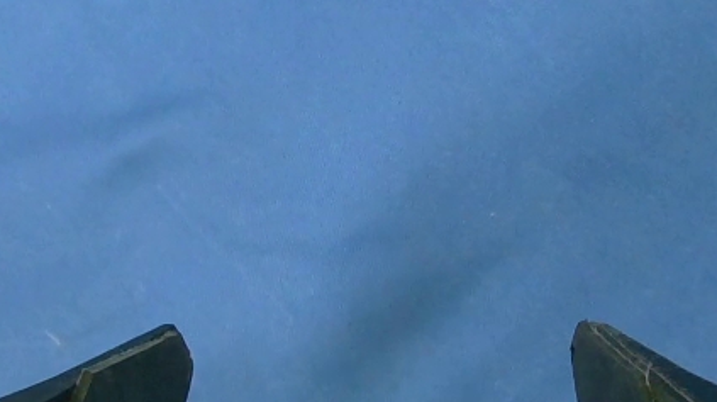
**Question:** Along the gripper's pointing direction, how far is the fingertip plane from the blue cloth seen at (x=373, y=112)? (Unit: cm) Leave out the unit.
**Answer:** 10.3

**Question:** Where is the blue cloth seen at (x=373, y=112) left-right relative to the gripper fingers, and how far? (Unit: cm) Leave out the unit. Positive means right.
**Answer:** -0.5

